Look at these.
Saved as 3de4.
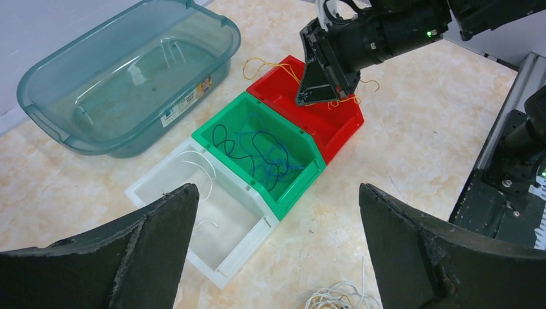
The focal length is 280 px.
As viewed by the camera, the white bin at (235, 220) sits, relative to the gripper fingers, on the left.
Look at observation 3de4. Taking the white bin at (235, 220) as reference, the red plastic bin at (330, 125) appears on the right side in the photo.
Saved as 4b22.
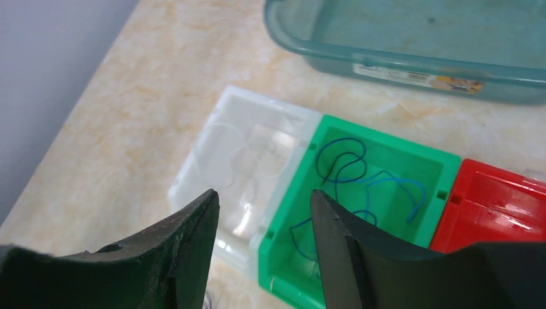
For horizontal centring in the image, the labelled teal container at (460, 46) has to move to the left.
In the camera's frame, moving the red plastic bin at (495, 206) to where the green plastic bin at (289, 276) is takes 19 cm to the left, 7 cm down and 2 cm forward.
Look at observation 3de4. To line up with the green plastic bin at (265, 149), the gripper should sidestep left.
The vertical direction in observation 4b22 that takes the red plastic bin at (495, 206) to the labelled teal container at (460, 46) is up.
